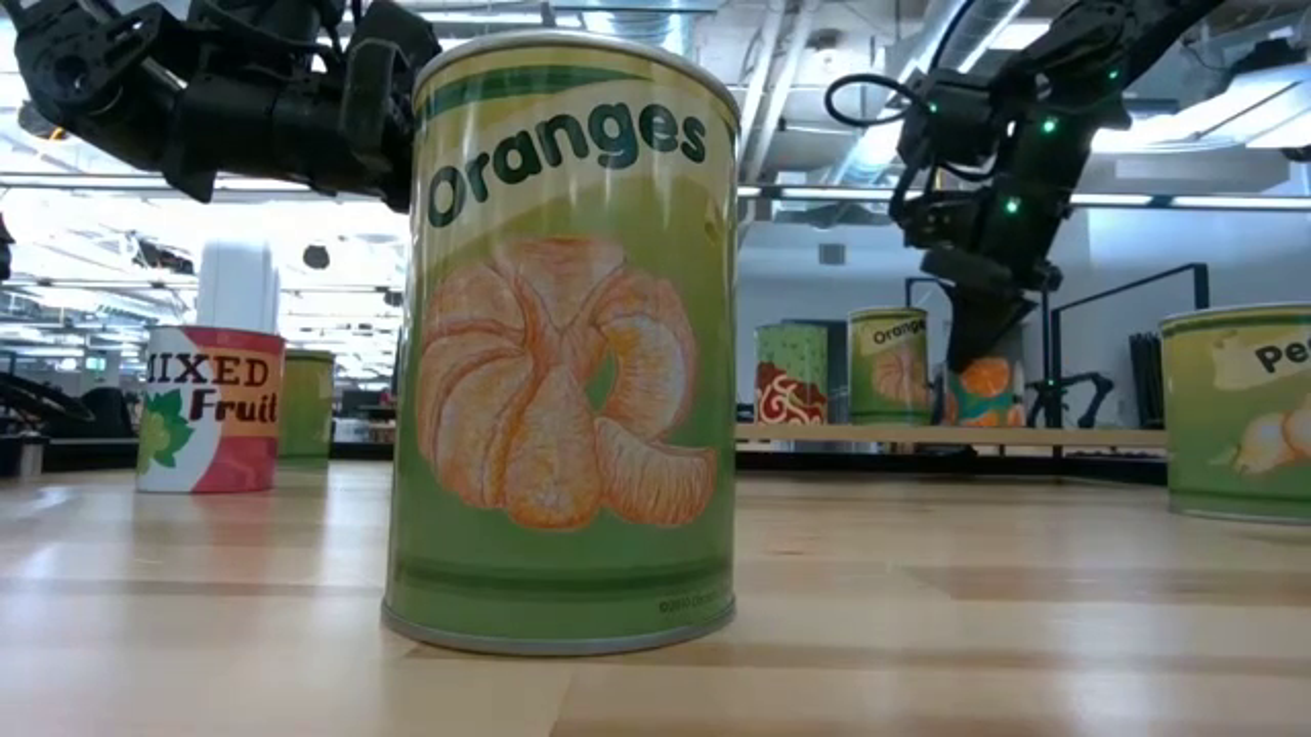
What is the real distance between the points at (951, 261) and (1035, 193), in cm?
9.0
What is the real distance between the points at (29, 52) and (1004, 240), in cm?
61.9
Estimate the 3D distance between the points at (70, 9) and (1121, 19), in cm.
64.8
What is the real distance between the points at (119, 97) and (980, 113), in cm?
55.3
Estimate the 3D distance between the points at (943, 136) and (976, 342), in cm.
16.3
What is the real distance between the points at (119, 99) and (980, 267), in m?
0.525
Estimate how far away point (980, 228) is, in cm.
51.5
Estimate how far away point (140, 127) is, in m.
0.375
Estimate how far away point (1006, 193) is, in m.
0.496
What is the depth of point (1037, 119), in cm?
47.8
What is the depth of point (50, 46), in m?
0.360
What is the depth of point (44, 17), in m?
0.374
